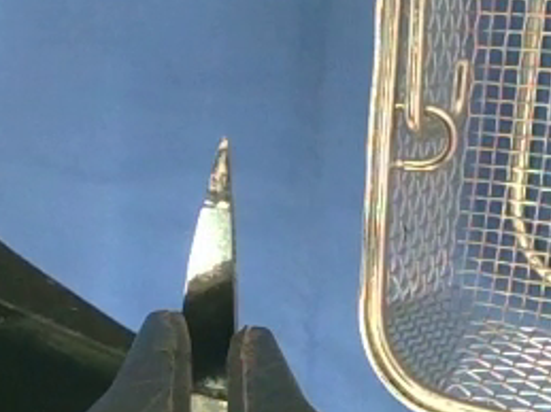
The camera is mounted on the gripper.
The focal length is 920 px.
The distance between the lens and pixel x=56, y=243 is 0.383 meters.
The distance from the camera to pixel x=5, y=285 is 0.170 meters.
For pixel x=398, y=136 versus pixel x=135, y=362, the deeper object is pixel x=398, y=136.
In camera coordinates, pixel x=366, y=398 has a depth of 0.327 meters.
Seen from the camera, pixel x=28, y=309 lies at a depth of 0.169 meters.
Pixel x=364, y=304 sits 0.244 meters from the camera.
